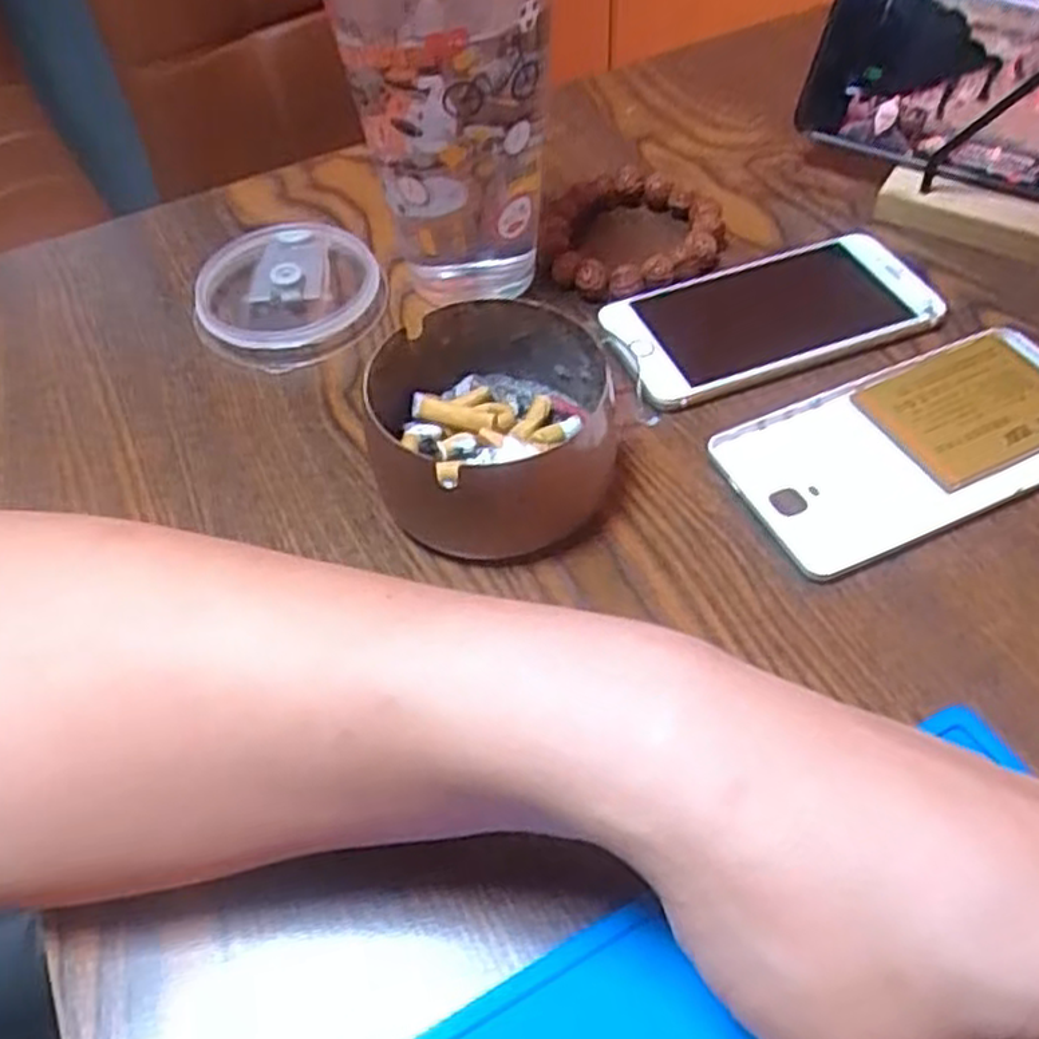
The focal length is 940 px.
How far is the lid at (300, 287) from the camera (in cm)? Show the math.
Endpoints: (193, 293), (385, 293)
True size ~ 8.5 cm
Size in the image = 385 - 193 = 192 px
Depth = focal length * true size / size in the image = 940 * 8.5 / 192 = 41.6 cm
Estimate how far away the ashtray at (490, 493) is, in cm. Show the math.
Endpoints: (494, 299), (492, 561)
True size ~ 9.3 cm
Size in the image = sqrt((494 - 492)**2 + (561 - 299)**2) = 262 px
Depth = focal length * true size / size in the image = 940 * 9.3 / 262 = 33.4 cm
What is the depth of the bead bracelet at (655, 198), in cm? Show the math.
Endpoints: (540, 236), (726, 236)
True size ~ 8.5 cm
Size in the image = 726 - 540 = 186 px
Depth = focal length * true size / size in the image = 940 * 8.5 / 186 = 43.0 cm
